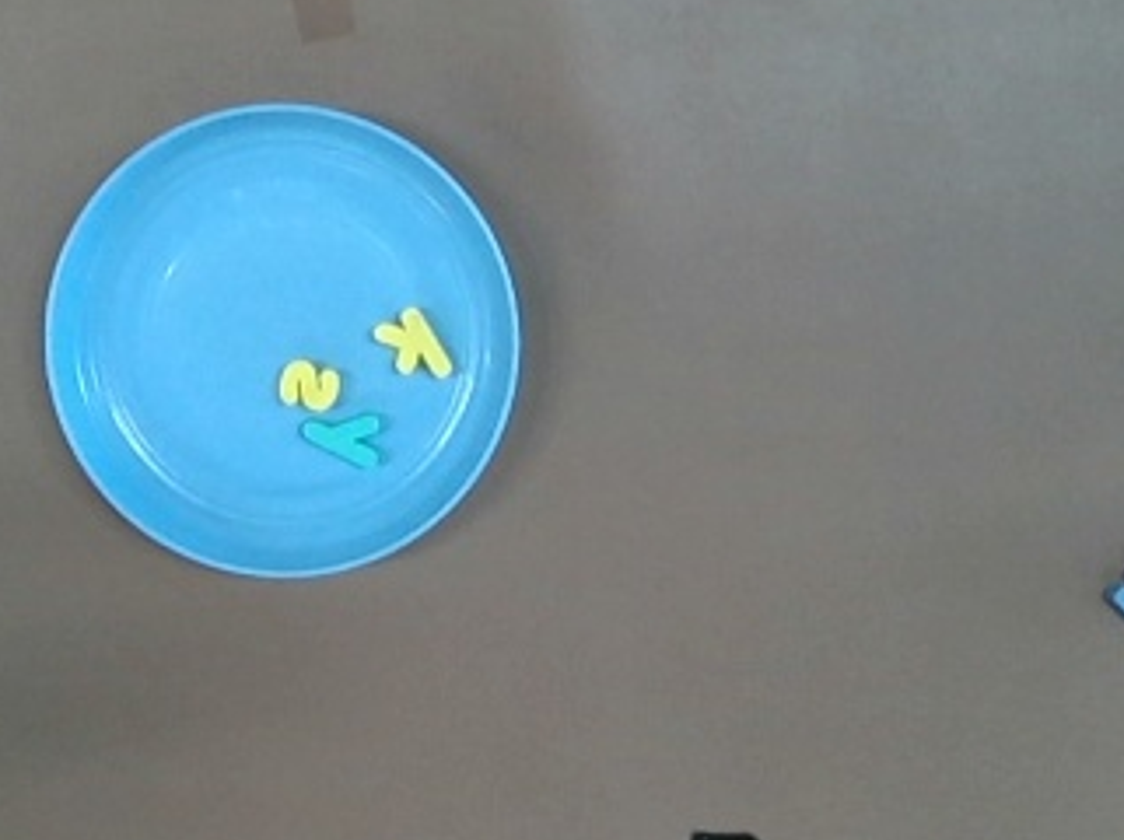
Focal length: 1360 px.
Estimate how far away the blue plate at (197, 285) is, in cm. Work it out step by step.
Physical size ≈ 20.0 cm
Edge pixels: (43, 341), (523, 341)
Apparent size = 523 − 43 = 480 px
Distance = focal length × physical size / apparent size = 1360 × 20.0 / 480 = 56.7 cm
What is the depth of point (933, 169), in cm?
57.4
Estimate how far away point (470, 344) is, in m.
0.577
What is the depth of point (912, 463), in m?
0.587
